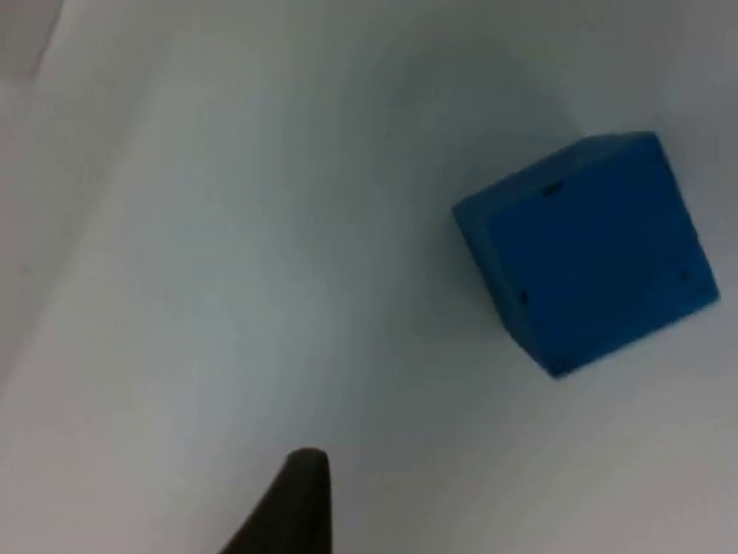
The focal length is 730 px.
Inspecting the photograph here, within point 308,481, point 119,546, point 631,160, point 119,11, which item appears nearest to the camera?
point 308,481

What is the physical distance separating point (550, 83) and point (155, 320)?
0.148 metres

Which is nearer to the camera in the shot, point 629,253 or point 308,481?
point 308,481

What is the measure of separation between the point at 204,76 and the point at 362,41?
5.1cm

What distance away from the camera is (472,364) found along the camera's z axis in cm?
24.8

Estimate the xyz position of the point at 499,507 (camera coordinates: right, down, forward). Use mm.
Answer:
(45, 81, 255)

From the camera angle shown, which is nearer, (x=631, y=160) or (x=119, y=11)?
(x=631, y=160)

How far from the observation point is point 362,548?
0.254 m

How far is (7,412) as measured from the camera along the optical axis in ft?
0.792

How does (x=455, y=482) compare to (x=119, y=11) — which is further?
(x=455, y=482)

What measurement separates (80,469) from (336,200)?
0.124 meters

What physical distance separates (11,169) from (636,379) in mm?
215

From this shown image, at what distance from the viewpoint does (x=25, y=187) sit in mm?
233

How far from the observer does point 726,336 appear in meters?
0.251

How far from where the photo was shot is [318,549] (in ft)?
0.305

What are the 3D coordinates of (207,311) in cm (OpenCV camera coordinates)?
(-5.3, 1.1, 24.1)

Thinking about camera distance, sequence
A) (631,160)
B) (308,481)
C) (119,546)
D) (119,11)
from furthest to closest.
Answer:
1. (119,546)
2. (119,11)
3. (631,160)
4. (308,481)

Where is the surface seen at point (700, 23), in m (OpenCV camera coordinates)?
(0.105, -0.080, 0.238)

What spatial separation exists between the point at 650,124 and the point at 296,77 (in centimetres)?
11.4

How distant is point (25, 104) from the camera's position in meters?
0.230

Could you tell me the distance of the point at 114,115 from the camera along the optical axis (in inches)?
9.12

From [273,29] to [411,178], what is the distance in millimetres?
63

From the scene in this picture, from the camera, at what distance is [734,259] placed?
0.248 m
